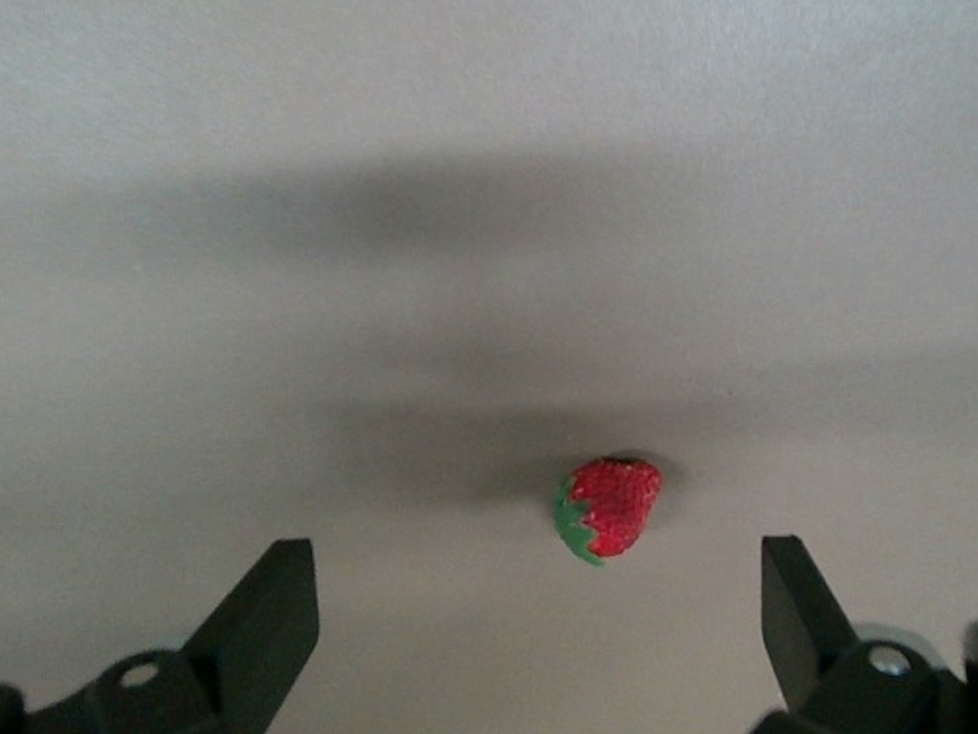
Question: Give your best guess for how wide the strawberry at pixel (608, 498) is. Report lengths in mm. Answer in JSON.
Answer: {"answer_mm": 30}

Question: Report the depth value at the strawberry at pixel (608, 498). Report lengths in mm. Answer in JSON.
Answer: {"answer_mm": 240}

